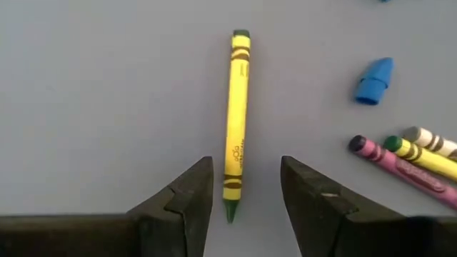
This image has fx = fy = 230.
Question: Would shifting the pink crayon at (396, 163) to the right, in the camera's view, reduce its clearance from the single yellow crayon at (237, 118)?
Answer: no

Question: Were the wrist camera rolled upside down about its lens axis, would the single yellow crayon at (237, 118) show up to the left or right of the pink crayon at (396, 163)?
Answer: right

